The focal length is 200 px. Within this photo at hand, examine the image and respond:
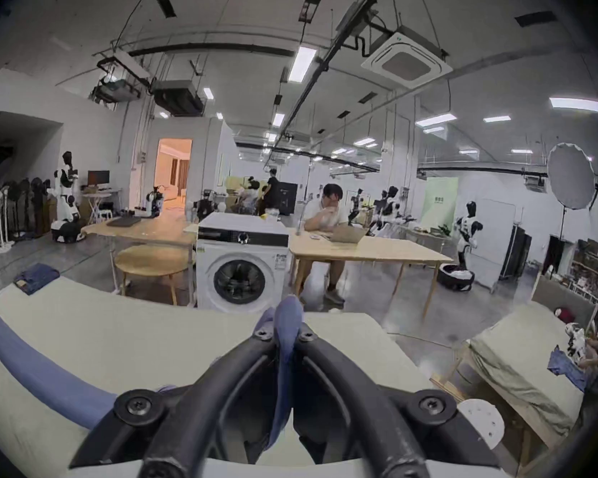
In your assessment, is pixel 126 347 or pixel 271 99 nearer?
pixel 126 347

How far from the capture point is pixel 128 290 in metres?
1.577

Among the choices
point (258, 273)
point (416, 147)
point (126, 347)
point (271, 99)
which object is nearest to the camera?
point (126, 347)

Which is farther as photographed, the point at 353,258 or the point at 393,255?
the point at 393,255

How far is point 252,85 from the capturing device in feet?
20.563

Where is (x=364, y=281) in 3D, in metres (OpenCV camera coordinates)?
(0.993, 0.634, 2.932)

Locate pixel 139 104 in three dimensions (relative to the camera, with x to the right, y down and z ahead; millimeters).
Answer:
(-4377, -3774, 3663)

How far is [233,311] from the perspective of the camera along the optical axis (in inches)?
51.45

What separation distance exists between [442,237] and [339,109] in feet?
23.465

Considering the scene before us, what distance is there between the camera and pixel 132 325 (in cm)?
56.0

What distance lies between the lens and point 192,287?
5.012ft

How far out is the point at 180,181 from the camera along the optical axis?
5.455 m

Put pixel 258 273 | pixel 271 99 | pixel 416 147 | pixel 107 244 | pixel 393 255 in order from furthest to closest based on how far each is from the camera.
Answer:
1. pixel 271 99
2. pixel 416 147
3. pixel 107 244
4. pixel 393 255
5. pixel 258 273

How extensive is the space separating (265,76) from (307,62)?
422.6 centimetres

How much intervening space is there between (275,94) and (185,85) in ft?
15.162

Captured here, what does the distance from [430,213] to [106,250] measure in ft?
21.366

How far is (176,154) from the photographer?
525.8 cm

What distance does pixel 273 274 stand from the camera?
1.327 m

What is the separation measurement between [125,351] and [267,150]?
8.264 m

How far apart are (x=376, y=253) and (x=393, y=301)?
47.12 inches

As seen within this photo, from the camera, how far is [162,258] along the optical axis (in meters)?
1.504

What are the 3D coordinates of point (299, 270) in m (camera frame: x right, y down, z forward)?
(0.008, 0.225, 1.428)

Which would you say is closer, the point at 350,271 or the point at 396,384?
the point at 396,384
